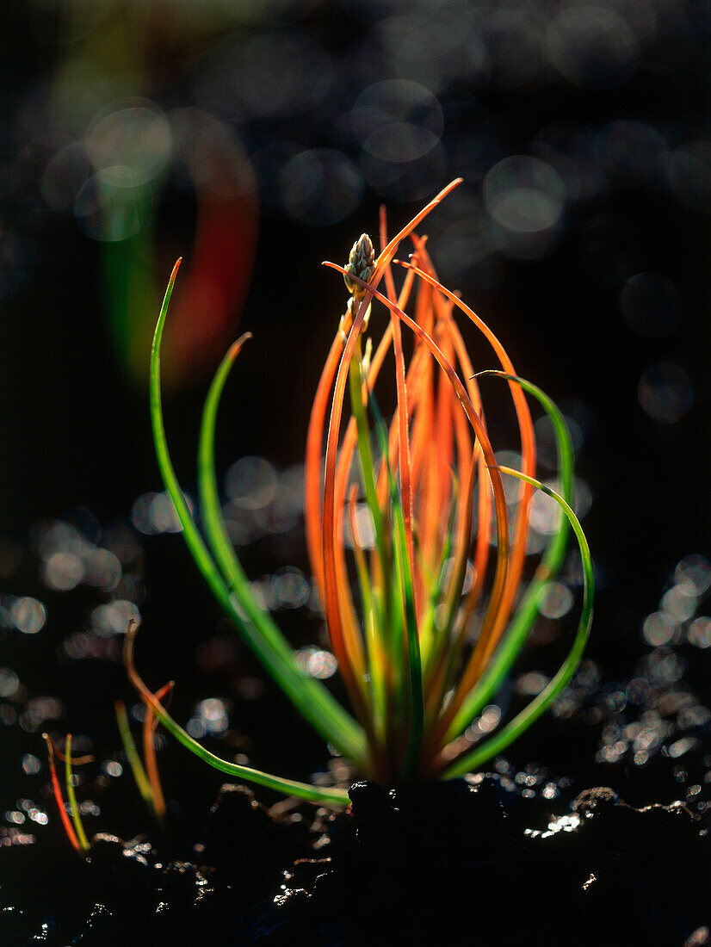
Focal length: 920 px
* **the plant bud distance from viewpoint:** 86 mm
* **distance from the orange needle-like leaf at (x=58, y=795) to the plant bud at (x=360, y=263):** 63 mm
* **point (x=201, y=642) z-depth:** 143 mm
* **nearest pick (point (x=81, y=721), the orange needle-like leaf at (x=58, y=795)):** the orange needle-like leaf at (x=58, y=795)
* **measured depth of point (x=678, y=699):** 126 mm
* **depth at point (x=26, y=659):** 137 mm
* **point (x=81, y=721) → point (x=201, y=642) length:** 23 mm
